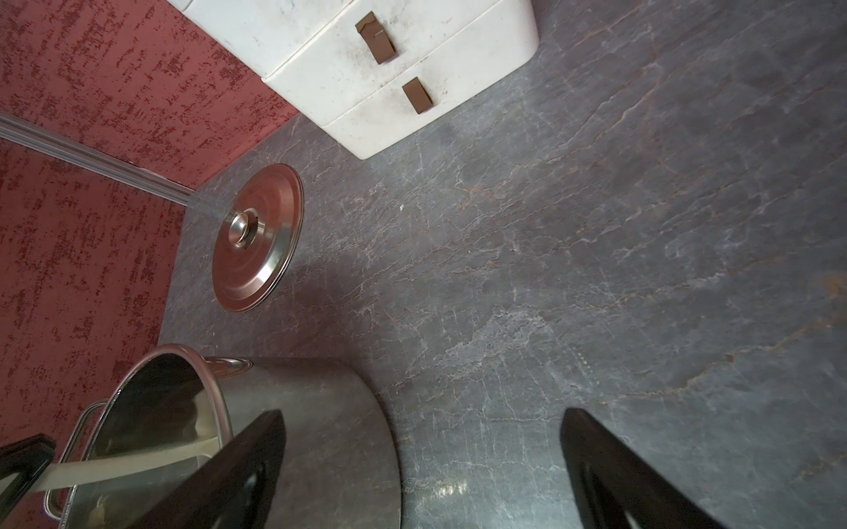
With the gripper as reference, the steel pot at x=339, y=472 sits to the left.
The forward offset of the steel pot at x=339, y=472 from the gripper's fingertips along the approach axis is 72 mm.
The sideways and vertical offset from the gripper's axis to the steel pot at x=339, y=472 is 61 mm to the left and 151 mm down.
